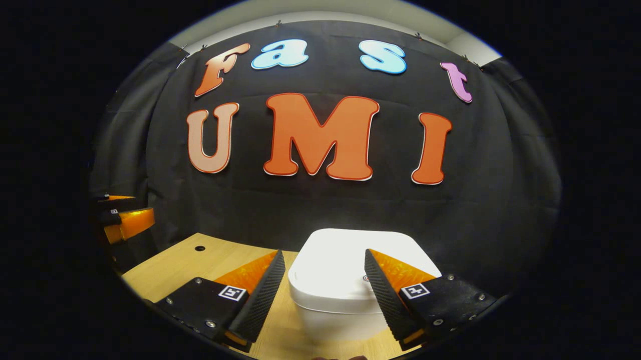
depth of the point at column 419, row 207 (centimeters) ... 53
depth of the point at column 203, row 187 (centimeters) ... 57
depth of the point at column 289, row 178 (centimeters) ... 51
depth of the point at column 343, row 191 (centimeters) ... 52
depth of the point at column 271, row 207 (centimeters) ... 56
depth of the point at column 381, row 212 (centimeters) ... 54
